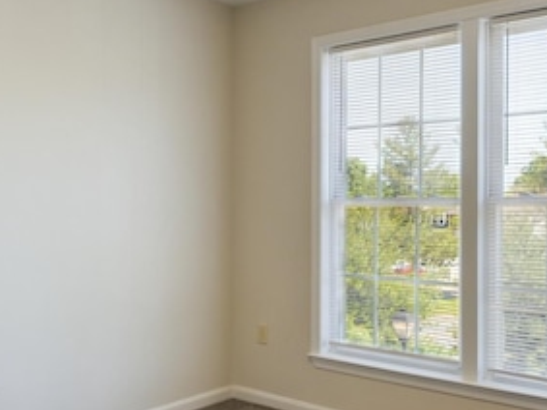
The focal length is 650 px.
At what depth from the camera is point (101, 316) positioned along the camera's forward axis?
137 inches

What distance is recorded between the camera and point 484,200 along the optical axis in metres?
3.12

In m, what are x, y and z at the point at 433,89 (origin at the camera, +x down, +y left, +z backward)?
(-0.59, -0.83, -3.33)

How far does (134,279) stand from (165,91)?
1.09 metres

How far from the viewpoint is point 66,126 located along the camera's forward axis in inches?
130

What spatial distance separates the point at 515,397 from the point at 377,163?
1.39 m

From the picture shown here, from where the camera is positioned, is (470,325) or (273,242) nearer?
(470,325)

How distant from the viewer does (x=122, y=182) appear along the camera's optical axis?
3.58m

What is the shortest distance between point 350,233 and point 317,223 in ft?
0.65

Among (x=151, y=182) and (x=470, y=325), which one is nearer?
(x=470, y=325)

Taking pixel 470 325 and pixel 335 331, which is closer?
pixel 470 325

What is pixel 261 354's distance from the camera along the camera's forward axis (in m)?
4.05

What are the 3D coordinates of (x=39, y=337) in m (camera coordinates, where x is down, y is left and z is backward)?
(0.64, 1.13, -3.21)

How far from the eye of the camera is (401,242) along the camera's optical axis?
11.5ft

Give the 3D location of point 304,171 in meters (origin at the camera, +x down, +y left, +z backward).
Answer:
(-0.20, -0.19, -3.84)

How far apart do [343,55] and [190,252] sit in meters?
1.48

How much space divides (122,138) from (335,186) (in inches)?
48.2

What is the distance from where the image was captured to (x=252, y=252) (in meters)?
4.12

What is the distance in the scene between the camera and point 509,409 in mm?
3013

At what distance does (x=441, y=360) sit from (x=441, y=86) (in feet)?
4.62

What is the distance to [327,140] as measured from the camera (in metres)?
3.76
